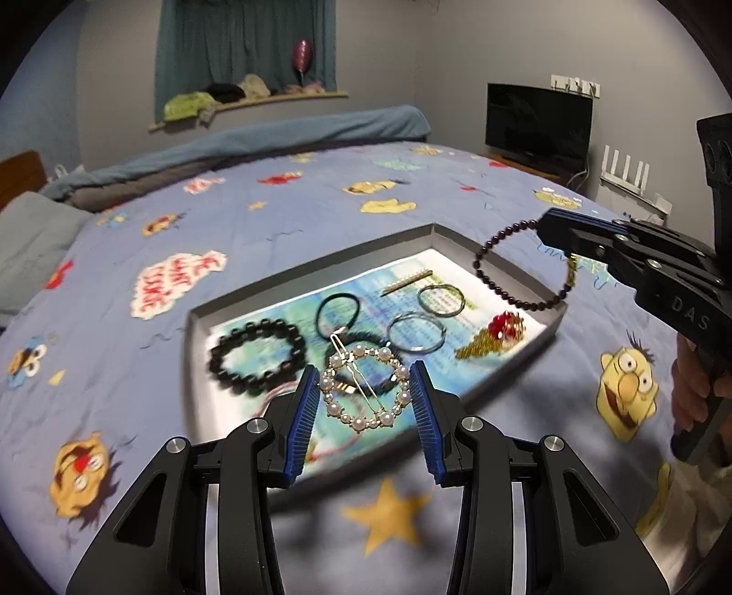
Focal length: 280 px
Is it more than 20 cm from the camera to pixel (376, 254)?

Yes.

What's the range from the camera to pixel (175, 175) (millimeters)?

About 802 mm.

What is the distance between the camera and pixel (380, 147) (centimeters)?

Approximately 101.6 cm.

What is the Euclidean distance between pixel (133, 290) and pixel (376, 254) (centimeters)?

Approximately 34.8 cm.

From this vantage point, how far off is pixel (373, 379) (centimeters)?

About 20.3 cm.

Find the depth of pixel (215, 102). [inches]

Maybe 57.9 in.

